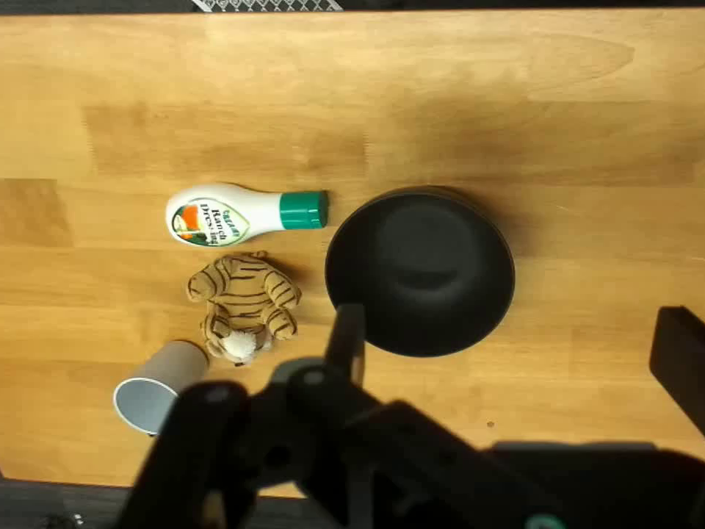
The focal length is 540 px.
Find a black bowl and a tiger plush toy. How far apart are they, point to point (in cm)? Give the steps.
Black bowl: at (418, 258), depth ~ 53.7 cm
Tiger plush toy: at (252, 294), depth ~ 52.5 cm
Gap across the image ~ 16.7 cm
Depth gap = 53.7 - 52.5 = 1.2 cm
Straight-line distance = sqrt(gap across the image**2 + depth gap**2) = sqrt(16.7**2 + 1.2**2) = 16.7 cm
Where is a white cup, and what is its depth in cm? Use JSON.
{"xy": [173, 369], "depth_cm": 57.5}
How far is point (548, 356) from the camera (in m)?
0.59
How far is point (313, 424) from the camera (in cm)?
10.5
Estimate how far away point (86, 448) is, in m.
0.73
